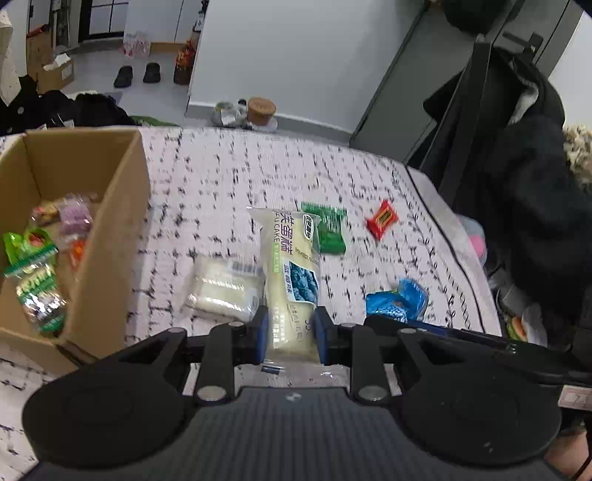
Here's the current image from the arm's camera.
I'd like the distance from the camera to the long pale cake pack @ (291, 274).
A. 0.069 m
B. 0.031 m
C. 0.151 m
C
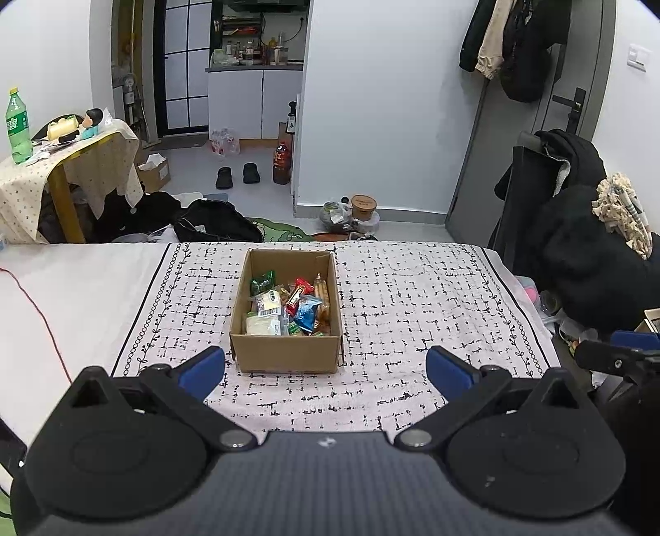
I'd like the distance from the camera to the surface at (256, 313).
A. 0.517 m
B. 1.052 m
C. 0.738 m
A
